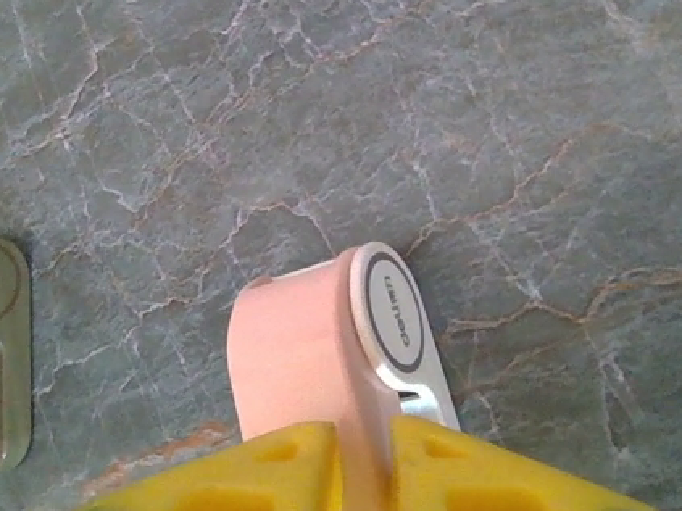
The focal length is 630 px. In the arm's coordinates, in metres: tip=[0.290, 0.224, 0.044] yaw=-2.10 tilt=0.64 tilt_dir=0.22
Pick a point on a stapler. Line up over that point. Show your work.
Stapler: pixel (299, 345)
Where the gripper would land: (363, 447)
Error right in the picture ≈ -0.010 m
Error up in the picture ≈ 0.015 m
Picture right, in the arm's axes = (cos(yaw), sin(yaw)) = (cos(-2.10), sin(-2.10)) = (-0.505, -0.863)
Picture up, in the arm's axes = (-sin(yaw), cos(yaw)) = (0.863, -0.505)
Move = error right × picture right + error up × picture up = -0.010 × (-0.505, -0.863) + 0.015 × (0.863, -0.505) = (0.018, 0.001) m
New position = tip + move = (0.290, 0.224) + (0.018, 0.001) = (0.308, 0.225) m
Distance to move = √(0.018² + 0.001²) = 0.018 m
Lined up to begin with (within 0.02 m)? 0.018 < 0.02, so yes
